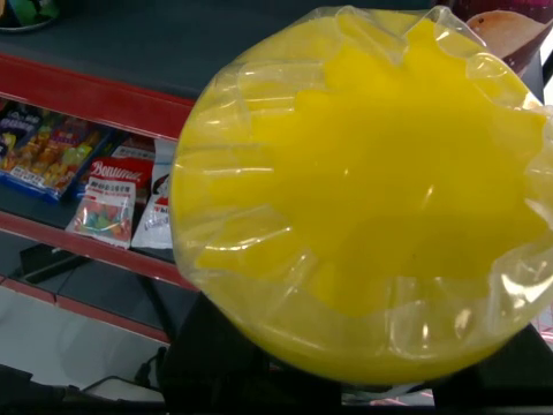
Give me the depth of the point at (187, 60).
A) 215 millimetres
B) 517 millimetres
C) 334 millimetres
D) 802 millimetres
C) 334 millimetres
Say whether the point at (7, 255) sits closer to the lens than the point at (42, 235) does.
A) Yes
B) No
B) No
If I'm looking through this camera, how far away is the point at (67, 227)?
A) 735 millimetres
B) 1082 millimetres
A) 735 millimetres
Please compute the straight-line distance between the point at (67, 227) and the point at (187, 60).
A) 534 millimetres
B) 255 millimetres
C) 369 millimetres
A) 534 millimetres
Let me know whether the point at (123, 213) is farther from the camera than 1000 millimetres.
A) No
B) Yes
A) No
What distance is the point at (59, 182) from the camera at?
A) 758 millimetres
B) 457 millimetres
A) 758 millimetres
